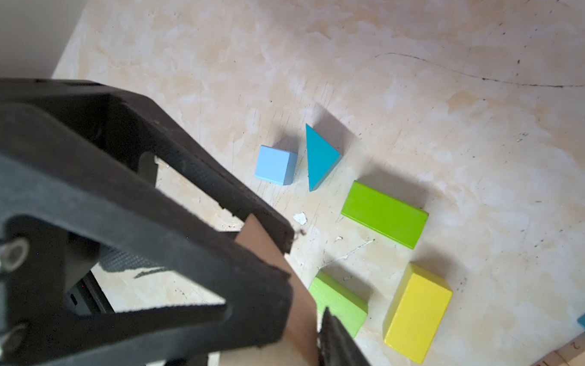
[INFO] point column 38, row 228 vs point column 242, row 65 farther: point column 242, row 65
[INFO] point column 4, row 309 vs point column 358, row 84 farther: point column 358, row 84
[INFO] point column 478, row 142 depth value: 25.3 cm
[INFO] point column 584, row 4–point column 242, row 65 distance: 28.2 cm
[INFO] direct distance point column 4, row 309–point column 362, row 18: 30.5 cm
[INFO] point column 362, row 18 camera range: 27.5 cm
[INFO] d(point column 478, row 142, point column 38, row 228): 28.7 cm
[INFO] depth to point column 584, row 4: 23.5 cm
